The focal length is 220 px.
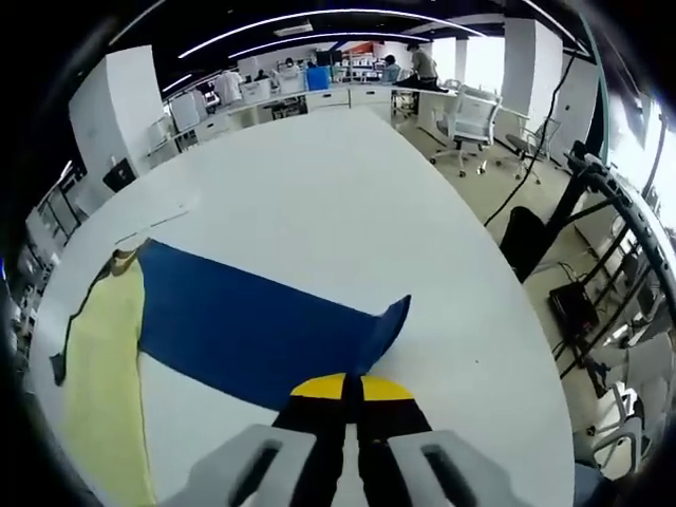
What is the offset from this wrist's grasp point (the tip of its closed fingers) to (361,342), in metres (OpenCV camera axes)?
(-0.001, -0.001, 0.038)

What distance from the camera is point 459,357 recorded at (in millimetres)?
155

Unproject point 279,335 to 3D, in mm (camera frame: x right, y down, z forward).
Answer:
(-58, 53, 174)

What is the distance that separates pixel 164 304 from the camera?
0.195 m

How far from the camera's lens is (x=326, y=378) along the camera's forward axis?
0.331ft

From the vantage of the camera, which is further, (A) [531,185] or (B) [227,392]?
(A) [531,185]

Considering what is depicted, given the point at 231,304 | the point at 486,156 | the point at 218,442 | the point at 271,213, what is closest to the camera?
the point at 218,442

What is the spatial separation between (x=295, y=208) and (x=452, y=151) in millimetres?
2318

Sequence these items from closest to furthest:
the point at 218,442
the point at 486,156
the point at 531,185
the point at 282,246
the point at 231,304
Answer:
the point at 218,442, the point at 231,304, the point at 282,246, the point at 531,185, the point at 486,156

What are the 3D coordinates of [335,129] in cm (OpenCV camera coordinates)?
(-3.7, -39.2, 52.2)

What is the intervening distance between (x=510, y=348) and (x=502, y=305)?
4.4 cm

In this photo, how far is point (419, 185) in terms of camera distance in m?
0.311

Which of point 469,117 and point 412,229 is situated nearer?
point 412,229

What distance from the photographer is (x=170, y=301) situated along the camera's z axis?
198 millimetres

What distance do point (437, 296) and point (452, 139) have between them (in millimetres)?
1980

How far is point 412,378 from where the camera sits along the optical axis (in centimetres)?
15.0

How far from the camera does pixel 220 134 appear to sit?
5.336ft

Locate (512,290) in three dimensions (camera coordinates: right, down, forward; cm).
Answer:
(16.9, 2.0, 18.5)

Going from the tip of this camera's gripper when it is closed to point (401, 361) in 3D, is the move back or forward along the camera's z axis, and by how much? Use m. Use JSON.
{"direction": "forward", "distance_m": 0.031}

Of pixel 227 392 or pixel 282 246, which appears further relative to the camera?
pixel 282 246

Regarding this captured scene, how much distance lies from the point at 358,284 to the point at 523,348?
0.559 feet

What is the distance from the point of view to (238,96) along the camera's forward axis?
2.783 m

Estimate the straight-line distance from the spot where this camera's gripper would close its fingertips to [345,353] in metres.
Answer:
0.037

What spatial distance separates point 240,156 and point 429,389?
0.611 metres

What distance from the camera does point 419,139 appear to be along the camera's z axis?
2.432 m

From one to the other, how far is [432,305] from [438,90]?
8.108 ft

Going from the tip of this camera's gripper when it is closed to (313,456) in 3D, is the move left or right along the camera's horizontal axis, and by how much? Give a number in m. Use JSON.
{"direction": "left", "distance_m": 0.021}
